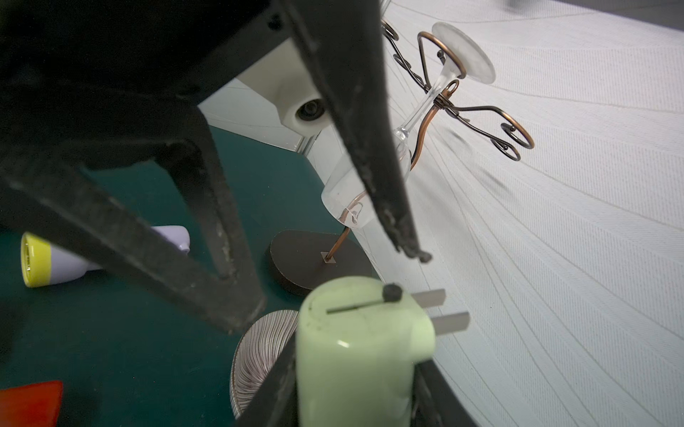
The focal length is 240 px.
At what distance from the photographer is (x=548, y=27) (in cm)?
36.2

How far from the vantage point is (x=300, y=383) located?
0.071 meters

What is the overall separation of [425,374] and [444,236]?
1.359ft

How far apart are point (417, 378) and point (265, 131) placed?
0.719m

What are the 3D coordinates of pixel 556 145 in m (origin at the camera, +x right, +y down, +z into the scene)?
(0.299, -0.085, 0.348)

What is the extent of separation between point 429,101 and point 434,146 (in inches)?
10.87

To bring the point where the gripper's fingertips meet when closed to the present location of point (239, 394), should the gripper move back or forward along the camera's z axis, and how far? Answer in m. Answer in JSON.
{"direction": "forward", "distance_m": 0.121}

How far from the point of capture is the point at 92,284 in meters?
0.238

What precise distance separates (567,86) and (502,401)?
450 millimetres

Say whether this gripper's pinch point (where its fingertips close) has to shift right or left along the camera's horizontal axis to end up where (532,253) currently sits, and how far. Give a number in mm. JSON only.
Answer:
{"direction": "right", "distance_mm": 277}

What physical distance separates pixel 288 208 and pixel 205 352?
31.9 cm

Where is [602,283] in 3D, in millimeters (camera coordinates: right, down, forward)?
(327, 91, 310)

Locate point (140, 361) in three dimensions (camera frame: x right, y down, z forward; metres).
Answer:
(-0.191, 0.130, 0.219)

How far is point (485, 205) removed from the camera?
0.410 metres

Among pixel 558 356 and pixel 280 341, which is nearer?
pixel 280 341

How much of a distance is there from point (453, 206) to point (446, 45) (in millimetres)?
303

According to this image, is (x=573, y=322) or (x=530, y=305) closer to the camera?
(x=573, y=322)

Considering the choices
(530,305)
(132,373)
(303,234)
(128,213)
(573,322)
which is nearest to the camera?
(128,213)

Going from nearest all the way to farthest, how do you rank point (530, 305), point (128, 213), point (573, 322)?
1. point (128, 213)
2. point (573, 322)
3. point (530, 305)

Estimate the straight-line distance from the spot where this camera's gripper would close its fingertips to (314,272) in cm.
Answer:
32.7

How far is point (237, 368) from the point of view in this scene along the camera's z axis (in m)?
0.217

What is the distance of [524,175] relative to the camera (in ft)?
1.224

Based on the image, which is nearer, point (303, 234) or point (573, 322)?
point (573, 322)

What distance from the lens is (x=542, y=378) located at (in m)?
0.344

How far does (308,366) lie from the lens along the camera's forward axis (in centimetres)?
7.2

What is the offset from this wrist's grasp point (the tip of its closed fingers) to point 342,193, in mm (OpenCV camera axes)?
(-8, -66, 161)

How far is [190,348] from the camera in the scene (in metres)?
0.248
